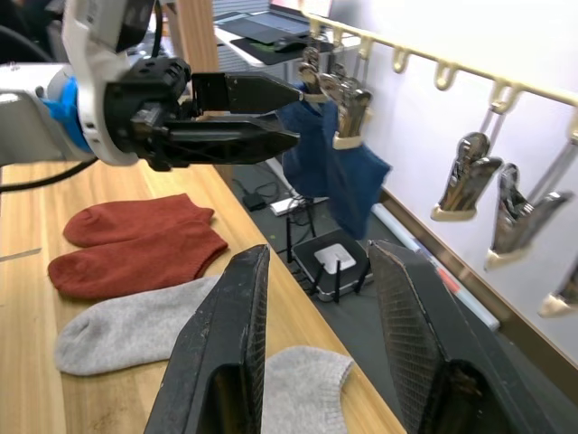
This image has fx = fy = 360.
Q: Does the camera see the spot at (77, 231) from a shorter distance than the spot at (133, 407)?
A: no
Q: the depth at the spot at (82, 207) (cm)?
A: roughly 48.1 cm
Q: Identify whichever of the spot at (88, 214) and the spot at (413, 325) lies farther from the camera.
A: the spot at (88, 214)
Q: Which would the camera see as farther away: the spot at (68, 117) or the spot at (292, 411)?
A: the spot at (292, 411)
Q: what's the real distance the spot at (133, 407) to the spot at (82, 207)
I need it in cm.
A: roughly 29.7 cm
